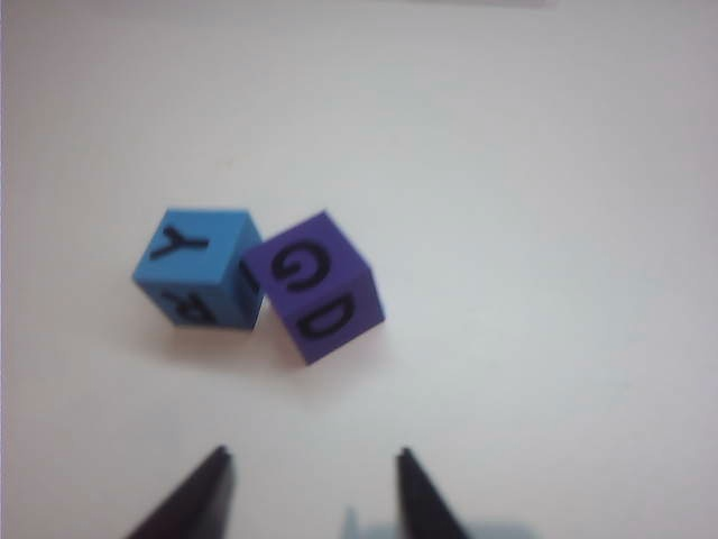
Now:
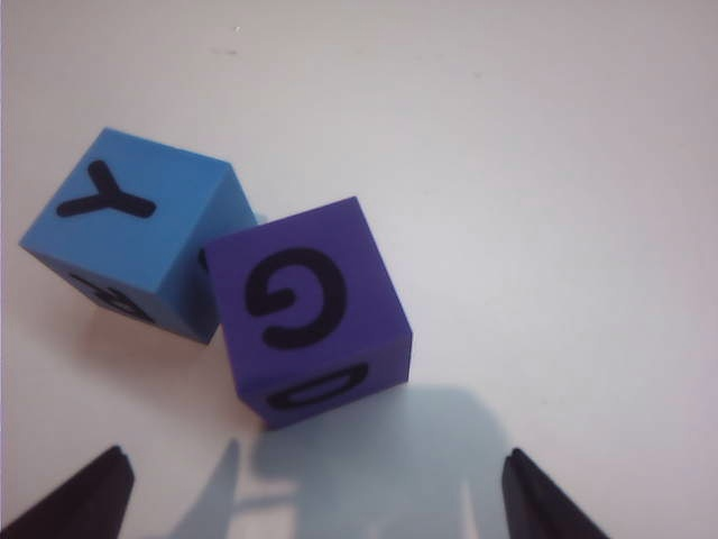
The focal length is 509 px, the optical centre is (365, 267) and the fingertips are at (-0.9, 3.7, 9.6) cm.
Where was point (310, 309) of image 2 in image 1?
[310, 269]
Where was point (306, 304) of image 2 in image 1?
[308, 267]
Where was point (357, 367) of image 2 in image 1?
[346, 298]
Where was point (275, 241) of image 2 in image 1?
[283, 242]
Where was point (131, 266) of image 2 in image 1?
[202, 273]
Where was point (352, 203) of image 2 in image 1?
[324, 213]
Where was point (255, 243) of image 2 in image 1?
[272, 246]
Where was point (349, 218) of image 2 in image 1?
[324, 221]
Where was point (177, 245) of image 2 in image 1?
[226, 257]
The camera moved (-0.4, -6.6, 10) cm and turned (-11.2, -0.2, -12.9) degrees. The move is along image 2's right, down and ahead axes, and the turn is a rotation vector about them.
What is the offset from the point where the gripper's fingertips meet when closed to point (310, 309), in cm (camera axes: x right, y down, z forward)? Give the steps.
In image 1: (310, 269)
Lens distortion: small
Without the rotation = (310, 269) rotated by (11.2, 0.2, 12.9) degrees = (323, 157)
Shift in y = 157 - 309 = -152 px
Pixels from centre = 157 - 267 = -110 px
Depth = (focal length * move down - pixels from centre * move ahead) / shift = (509 * (-6.6) - (-110) * 10) / (-152) = (-3359.4 - (-1100)) / (-152) = -2259.4 / (-152) = 14.9 cm
Right of the camera = (x - centre x) * depth / focal length = (310 - 365) * 14.9 / 509 = -1.6 cm
Down from the camera = (y - centre y) * depth / focal length = (309 - 267) * 14.9 / 509 = 1.2 cm
From the fingertips = (right, down, depth) - fingertips = (-1.6, 1.2, 14.9) - (-0.9, 3.7, 9.6) = (-0.7, -2.5, 5.3) cm
Between the fingers? no
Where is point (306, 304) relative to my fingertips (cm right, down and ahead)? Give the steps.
In image 1: (308, 267)
Lens distortion: small
Without the rotation = (308, 267) rotated by (11.2, 0.2, 12.9) degrees = (321, 154)
Shift in y = 154 - 304 = -150 px
Pixels from centre = 154 - 267 = -113 px
Depth = (focal length * move down - pixels from centre * move ahead) / shift = (509 * (-6.6) - (-113) * 10) / (-150) = (-3359.4 - (-1130)) / (-150) = -2229.4 / (-150) = 14.9 cm
Right of the camera = (x - centre x) * depth / focal length = (306 - 365) * 14.9 / 509 = -1.7 cm
Down from the camera = (y - centre y) * depth / focal length = (304 - 267) * 14.9 / 509 = 1.1 cm
From the fingertips = (right, down, depth) - fingertips = (-1.7, 1.1, 14.9) - (-0.9, 3.7, 9.6) = (-0.8, -2.6, 5.3) cm
Between the fingers? no
